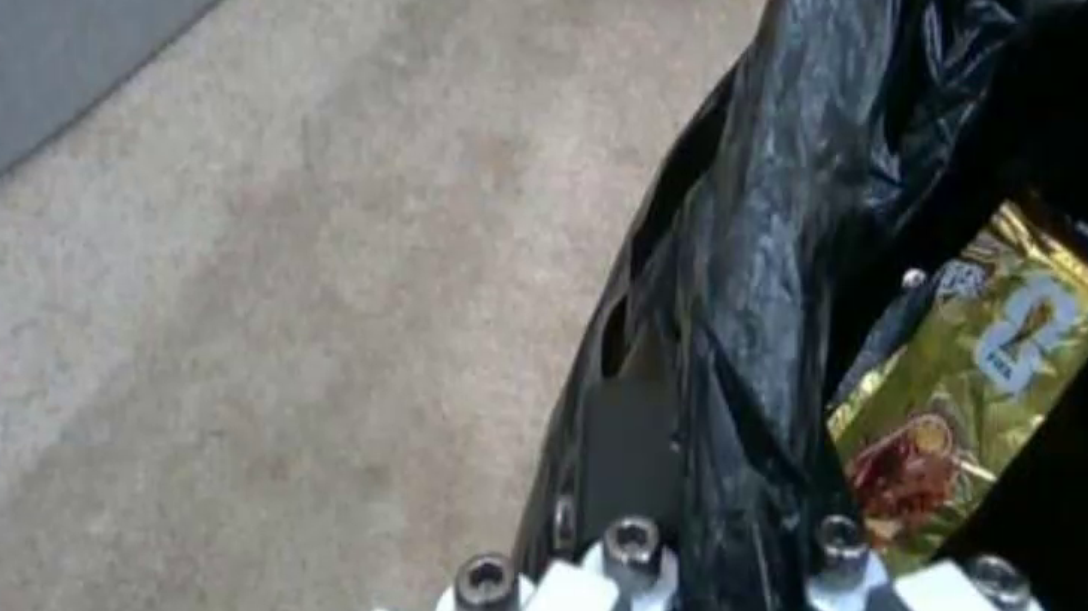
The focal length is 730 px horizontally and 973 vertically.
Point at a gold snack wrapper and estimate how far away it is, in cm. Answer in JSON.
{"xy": [932, 426], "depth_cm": 23.8}
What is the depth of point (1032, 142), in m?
0.208
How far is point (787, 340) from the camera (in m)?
0.106
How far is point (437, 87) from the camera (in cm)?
69.7
